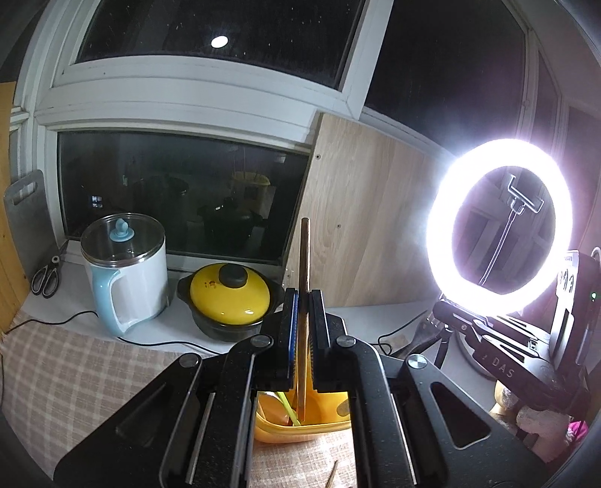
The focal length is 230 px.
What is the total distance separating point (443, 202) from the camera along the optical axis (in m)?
0.243

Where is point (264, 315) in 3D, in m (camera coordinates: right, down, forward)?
(-0.064, 0.133, 0.377)

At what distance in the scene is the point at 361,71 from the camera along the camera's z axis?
36.1 centimetres

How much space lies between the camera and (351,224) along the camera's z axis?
469 mm

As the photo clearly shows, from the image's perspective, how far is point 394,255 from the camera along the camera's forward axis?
541 millimetres

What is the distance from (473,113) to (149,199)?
0.949 meters

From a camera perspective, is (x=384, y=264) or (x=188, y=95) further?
(x=384, y=264)

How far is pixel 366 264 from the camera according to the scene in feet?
1.718

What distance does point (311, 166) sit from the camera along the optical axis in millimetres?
399

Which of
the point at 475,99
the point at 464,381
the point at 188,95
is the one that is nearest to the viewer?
the point at 188,95

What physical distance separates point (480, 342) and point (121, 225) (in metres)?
0.468

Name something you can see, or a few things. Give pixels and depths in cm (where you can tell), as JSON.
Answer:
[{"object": "lit ring light", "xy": [499, 229]}, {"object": "wooden chopstick", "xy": [304, 285], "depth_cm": 12.8}, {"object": "yellow-lidded pot", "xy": [229, 297], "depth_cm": 35.2}, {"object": "desk", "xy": [75, 375]}, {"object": "white kettle", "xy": [128, 274], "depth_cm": 27.3}, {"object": "yellow holder", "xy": [301, 420]}]

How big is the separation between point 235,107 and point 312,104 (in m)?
0.138

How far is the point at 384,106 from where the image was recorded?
448 mm

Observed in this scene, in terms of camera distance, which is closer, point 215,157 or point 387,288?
point 215,157

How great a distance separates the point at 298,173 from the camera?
496 mm

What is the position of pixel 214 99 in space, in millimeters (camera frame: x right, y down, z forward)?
(-148, -234, 322)

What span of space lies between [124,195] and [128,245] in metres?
0.193
